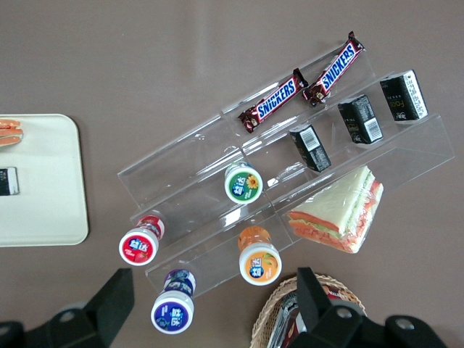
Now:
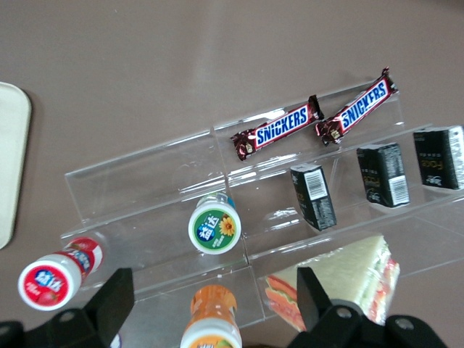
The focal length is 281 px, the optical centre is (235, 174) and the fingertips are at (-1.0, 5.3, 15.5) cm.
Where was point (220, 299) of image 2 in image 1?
[258, 233]
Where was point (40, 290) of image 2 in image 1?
[134, 252]
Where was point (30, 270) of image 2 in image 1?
[124, 240]
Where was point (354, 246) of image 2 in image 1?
[345, 177]
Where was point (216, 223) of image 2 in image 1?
[244, 181]
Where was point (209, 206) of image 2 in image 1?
[236, 171]
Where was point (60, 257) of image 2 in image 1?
[141, 228]
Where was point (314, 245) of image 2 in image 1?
[318, 183]
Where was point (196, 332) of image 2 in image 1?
[248, 252]
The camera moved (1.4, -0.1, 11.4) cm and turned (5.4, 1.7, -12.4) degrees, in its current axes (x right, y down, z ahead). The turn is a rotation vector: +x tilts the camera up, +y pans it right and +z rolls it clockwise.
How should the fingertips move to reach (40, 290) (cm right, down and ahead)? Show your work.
Same point in image 1: (134, 252)
Lens distortion: small
With the camera's turn undone = (134, 252) rotated by (-5.4, -1.7, 12.4) degrees = (104, 257)
Parallax in x = 104 − 40 = 64 px
Pixels from centre = 104 − 235 = -131 px
Depth = (focal length × move right − pixels from centre × move ahead) ÷ parallax = (281 × 1.4 − (-131) × 11.4) ÷ 64 = (393.4 − (-1493.4)) ÷ 64 = 1886.8 ÷ 64 = 29.5 cm
Right of the camera ≈ -20.8 cm
Down from the camera ≈ 12.3 cm
From the fingertips = (right, down, depth) − fingertips = (-20.8, 12.3, 29.5) − (-1.0, 5.3, 15.5) = (-19.8, 7.0, 14.0) cm
Between the fingers? no
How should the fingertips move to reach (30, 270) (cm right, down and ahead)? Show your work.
Same point in image 1: (124, 240)
Lens distortion: small
With the camera's turn undone = (124, 240) rotated by (-5.4, -1.7, 12.4) degrees = (97, 242)
Parallax in x = 97 − 30 = 67 px
Pixels from centre = 97 − 235 = -138 px
Depth = (focal length × move right − pixels from centre × move ahead) ÷ parallax = (281 × 1.4 − (-138) × 11.4) ÷ 67 = (393.4 − (-1573.2)) ÷ 67 = 1966.6 ÷ 67 = 29.4 cm
Right of the camera ≈ -21.8 cm
Down from the camera ≈ 10.2 cm
From the fingertips = (right, down, depth) − fingertips = (-21.8, 10.2, 29.4) − (-1.0, 5.3, 15.5) = (-20.8, 4.9, 13.9) cm
Between the fingers? no
